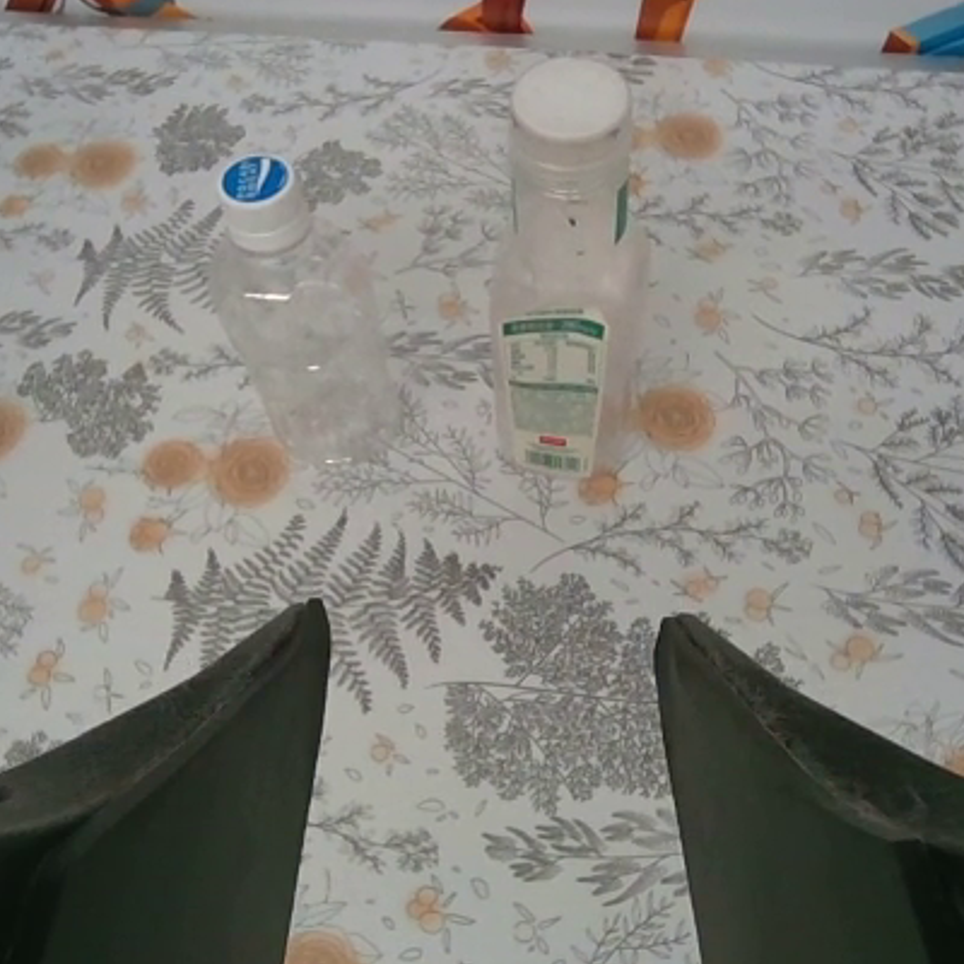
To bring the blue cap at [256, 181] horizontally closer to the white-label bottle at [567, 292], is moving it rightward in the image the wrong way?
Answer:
No
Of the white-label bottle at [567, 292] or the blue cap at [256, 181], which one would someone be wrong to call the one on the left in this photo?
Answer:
The white-label bottle
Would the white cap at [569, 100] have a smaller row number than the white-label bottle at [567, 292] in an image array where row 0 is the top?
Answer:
Yes
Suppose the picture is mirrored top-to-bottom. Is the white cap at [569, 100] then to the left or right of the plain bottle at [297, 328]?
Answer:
Right
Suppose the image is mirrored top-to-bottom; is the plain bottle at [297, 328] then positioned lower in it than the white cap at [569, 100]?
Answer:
No
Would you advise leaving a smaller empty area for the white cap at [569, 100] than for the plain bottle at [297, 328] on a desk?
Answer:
Yes
